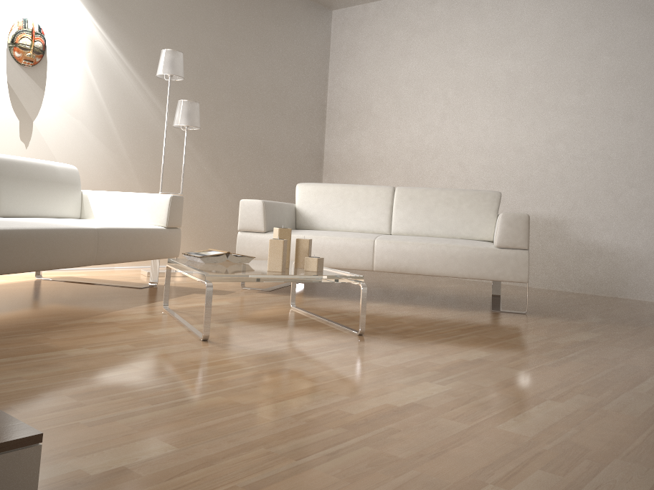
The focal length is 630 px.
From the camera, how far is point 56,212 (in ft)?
12.3

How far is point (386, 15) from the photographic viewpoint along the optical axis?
20.6ft

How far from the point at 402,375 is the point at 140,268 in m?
3.51

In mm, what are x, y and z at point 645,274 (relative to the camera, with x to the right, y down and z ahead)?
(2403, 220, 4799)

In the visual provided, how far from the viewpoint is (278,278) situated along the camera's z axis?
260 cm

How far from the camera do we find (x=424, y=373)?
215cm

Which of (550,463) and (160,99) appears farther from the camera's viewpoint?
(160,99)

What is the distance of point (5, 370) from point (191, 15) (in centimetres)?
414

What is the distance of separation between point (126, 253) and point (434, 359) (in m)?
1.86

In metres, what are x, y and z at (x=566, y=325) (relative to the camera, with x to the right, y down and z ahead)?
(1.25, 0.42, 3.36)

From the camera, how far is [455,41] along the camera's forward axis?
227 inches

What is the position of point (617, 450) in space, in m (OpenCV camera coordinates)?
(0.67, 0.47, 1.52)

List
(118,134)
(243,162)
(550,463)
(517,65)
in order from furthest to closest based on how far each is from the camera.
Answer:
(243,162)
(517,65)
(118,134)
(550,463)

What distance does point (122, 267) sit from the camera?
198 inches

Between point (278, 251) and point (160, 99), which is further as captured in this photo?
point (160, 99)

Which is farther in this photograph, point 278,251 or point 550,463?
point 278,251

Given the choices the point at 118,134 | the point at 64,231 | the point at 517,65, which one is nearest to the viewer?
the point at 64,231

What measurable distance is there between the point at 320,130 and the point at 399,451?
5571 millimetres

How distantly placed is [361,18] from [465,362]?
5022mm

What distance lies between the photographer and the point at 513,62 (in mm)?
5416

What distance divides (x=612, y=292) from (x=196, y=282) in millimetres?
3161

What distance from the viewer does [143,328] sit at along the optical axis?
265 cm

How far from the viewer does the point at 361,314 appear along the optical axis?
2.74 meters
